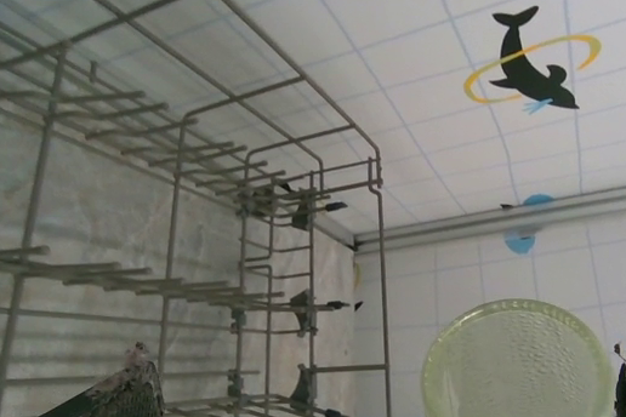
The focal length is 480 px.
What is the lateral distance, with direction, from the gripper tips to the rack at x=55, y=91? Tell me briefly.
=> Just about 231 millimeters left.
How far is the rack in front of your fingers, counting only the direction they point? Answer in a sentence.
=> I'd say 261 millimeters.
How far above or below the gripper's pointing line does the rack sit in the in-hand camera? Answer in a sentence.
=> Move 3 millimeters up.
